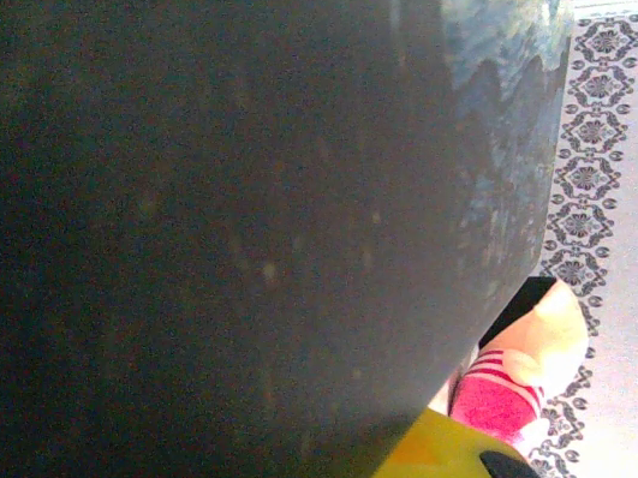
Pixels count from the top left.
<question>Does the camera see the spot at pixel (614,363) from a shorter distance than the pink plush toy seen at (518,376)? Reply YES or NO.</question>
<answer>NO</answer>
<question>Which of the spot at pixel (609,172) or the spot at pixel (457,443) is the shorter distance from the camera? Use a full sentence.</question>
<answer>Of the two, the spot at pixel (609,172) and the spot at pixel (457,443), the one nearest the camera is the spot at pixel (457,443).</answer>
<question>please estimate depth for the spot at pixel (506,420)
Use a full sentence.</question>
<answer>Relative to the camera, the spot at pixel (506,420) sits at a depth of 38.8 cm.</answer>
<question>How far does the spot at pixel (597,329) lie from the point of view of this shot? Use a full sentence.</question>
<answer>The distance between the lens and the spot at pixel (597,329) is 56.9 cm.</answer>
<question>Report the depth value at the spot at pixel (549,413). Use a full sentence.</question>
<answer>Seen from the camera, the spot at pixel (549,413) lies at a depth of 57.7 cm.</answer>
